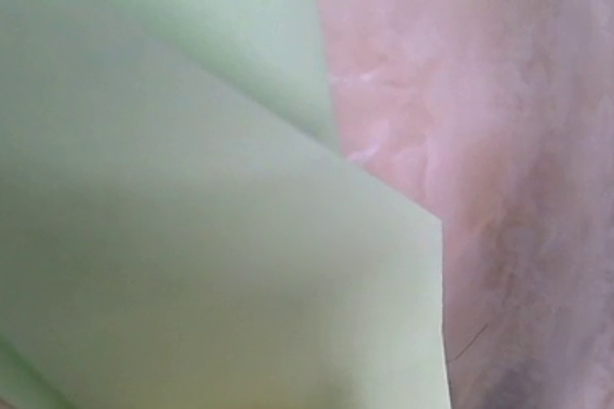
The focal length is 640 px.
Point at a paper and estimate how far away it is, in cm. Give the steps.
Pixel: (203, 276)
Endpoints: (22, 354), (227, 86)
Size in the image = √((227 − 22)² + (354 − 86)²) = 337 px
Real size ≈ 3.6 cm
Distance = focal length × real size / size in the image = 640 × 3.6 / 337 = 6.8 cm
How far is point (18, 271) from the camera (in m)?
0.061
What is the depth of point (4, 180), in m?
0.059
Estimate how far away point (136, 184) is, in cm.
6.8
